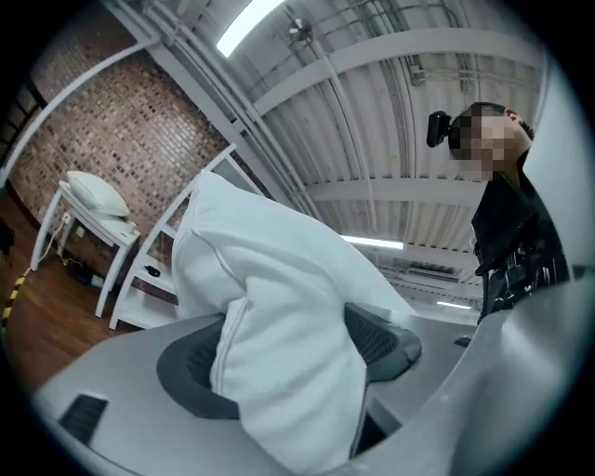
How far off is the point at [332, 219] from whoever took this picture? Answer: approximately 3.45 m
Estimate the camera's range to the point at [411, 242]. Answer: approximately 2.67 m
Which is the more faraway one, the point at [170, 198] or the point at [407, 254]? Answer: the point at [407, 254]
What is the depth value of the point at [257, 181]? Answer: approximately 2.21 m
Which is closer to where the photo was taken from, the point at [380, 202] or the point at [277, 125]? Answer: the point at [277, 125]
Please estimate how far the point at [170, 198] lies from the point at [277, 125]. Answer: approximately 1.83 m
